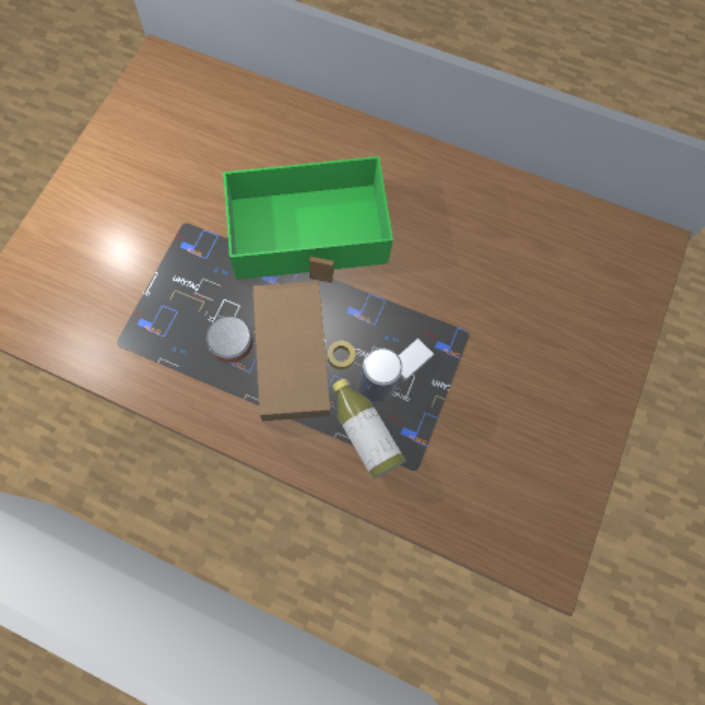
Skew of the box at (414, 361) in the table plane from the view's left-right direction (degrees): 43
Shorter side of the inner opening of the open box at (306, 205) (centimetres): 17.5
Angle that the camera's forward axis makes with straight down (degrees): 19
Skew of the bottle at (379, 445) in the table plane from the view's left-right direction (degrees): 60
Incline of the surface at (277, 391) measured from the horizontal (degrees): 0
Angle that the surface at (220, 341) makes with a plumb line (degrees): 89
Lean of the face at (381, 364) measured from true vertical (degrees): 90
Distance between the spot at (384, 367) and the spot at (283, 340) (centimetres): 20.3
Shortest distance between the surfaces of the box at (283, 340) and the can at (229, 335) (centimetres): 0.9
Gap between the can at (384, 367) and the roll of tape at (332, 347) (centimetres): 2.8
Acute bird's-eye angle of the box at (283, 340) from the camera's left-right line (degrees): 84
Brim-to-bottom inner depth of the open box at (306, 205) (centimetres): 8.9
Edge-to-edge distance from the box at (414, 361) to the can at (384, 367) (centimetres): 1.1
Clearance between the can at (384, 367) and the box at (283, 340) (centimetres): 5.9
